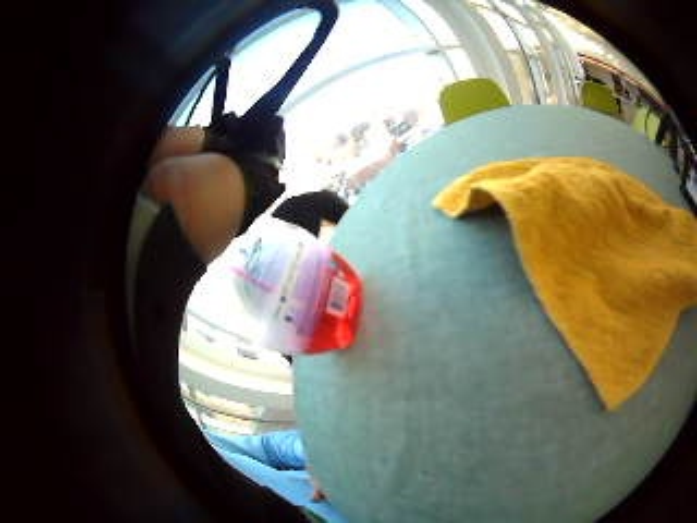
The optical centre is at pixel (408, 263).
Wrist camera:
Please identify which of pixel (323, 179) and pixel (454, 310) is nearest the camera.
pixel (454, 310)
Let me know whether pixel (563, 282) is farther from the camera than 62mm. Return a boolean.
true
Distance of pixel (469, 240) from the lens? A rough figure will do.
161mm
